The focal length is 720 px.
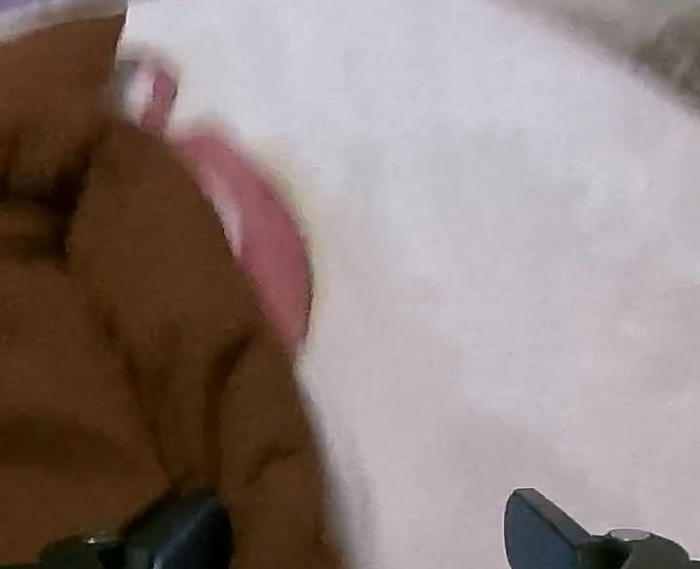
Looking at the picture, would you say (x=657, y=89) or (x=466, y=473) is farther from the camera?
(x=657, y=89)

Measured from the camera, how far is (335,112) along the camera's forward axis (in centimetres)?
35.6

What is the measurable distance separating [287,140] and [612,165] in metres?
0.15

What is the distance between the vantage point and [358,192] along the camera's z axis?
293 mm

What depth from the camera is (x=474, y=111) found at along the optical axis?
352 mm

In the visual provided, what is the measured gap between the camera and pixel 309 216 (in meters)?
0.28

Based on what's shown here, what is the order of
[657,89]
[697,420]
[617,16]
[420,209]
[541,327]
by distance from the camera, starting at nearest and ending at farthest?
1. [697,420]
2. [541,327]
3. [420,209]
4. [657,89]
5. [617,16]

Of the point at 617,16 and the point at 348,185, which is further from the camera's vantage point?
the point at 617,16

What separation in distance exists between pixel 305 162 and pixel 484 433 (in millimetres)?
167

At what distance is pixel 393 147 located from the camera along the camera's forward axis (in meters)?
0.32

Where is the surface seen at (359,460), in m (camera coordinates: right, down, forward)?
(0.002, 0.045, 0.184)

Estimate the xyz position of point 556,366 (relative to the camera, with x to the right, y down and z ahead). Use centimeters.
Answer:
(6.1, 2.4, 20.8)

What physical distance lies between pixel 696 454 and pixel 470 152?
0.18m

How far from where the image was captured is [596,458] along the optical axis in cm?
18.0

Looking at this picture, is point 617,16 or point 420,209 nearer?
point 420,209

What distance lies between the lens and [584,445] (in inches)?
7.24

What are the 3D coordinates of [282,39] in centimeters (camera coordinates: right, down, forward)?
(-4.4, -16.0, 45.5)

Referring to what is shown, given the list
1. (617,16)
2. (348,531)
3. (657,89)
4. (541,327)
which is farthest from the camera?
(617,16)

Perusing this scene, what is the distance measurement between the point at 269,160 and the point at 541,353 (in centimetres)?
16.1

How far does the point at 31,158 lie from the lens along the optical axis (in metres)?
0.27

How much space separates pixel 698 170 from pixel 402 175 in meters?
0.14

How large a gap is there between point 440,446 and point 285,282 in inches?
3.29

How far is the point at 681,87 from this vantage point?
56.3cm
